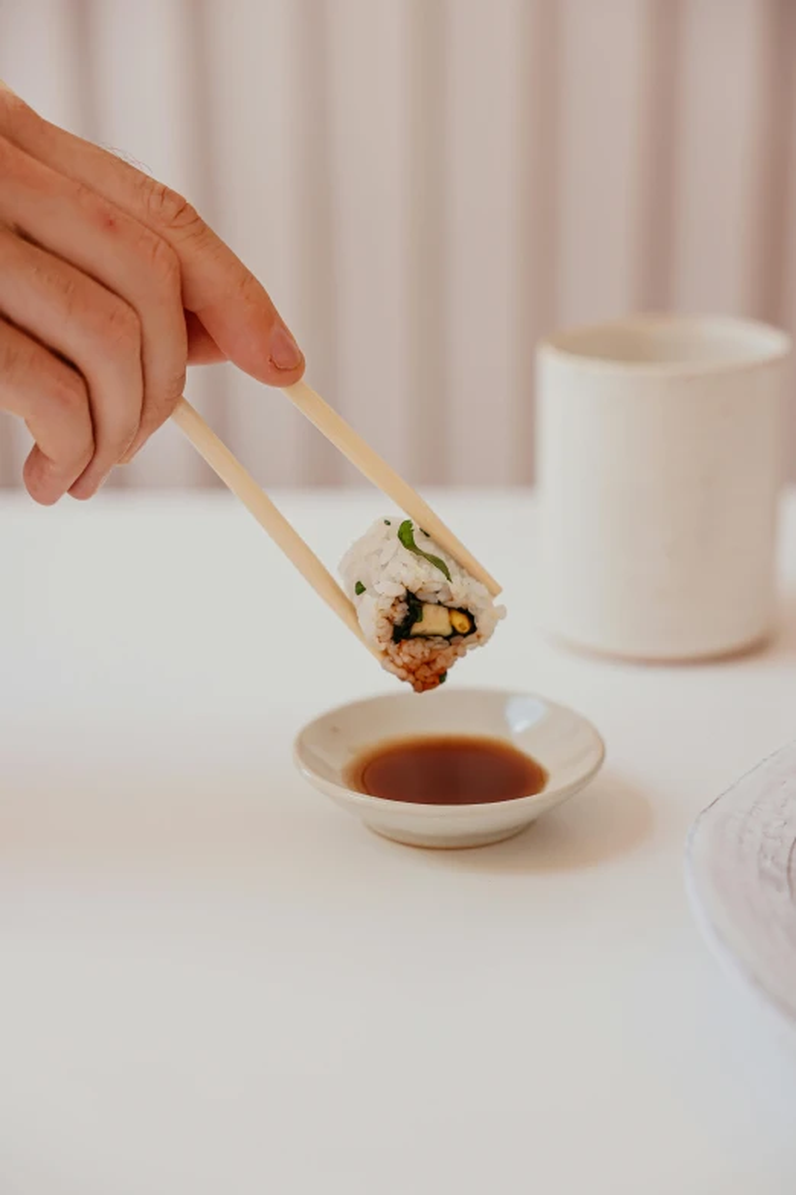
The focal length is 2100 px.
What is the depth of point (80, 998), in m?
0.475
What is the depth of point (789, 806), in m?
0.487
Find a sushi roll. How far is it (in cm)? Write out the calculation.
Location: (415, 602)
Edges: (366, 531), (456, 660)
Apparent size = sqrt((456 - 366)^2 + (660 - 531)^2) = 157 px
Real size: about 4.0 cm
Distance from the camera = focal length * real size / apparent size = 2100 * 4.0 / 157 = 53.5 cm
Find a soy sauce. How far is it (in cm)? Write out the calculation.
Location: (447, 771)
Edges: (349, 771), (546, 773)
Apparent size = sqrt((546 - 349)^2 + (773 - 771)^2) = 197 px
Real size: about 5.2 cm
Distance from the camera = focal length * real size / apparent size = 2100 * 5.2 / 197 = 55.4 cm
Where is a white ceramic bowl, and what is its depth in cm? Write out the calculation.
Location: (444, 719)
Edges: (298, 762), (603, 756)
Apparent size = sqrt((603 - 298)^2 + (762 - 756)^2) = 305 px
Real size: about 8.2 cm
Distance from the camera = focal length * real size / apparent size = 2100 * 8.2 / 305 = 56.5 cm
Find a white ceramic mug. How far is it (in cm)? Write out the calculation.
Location: (662, 484)
Edges: (653, 658), (668, 316)
Apparent size = sqrt((668 - 653)^2 + (658 - 316)^2) = 342 px
Real size: about 10.5 cm
Distance from the camera = focal length * real size / apparent size = 2100 * 10.5 / 342 = 64.5 cm
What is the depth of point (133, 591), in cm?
73.1
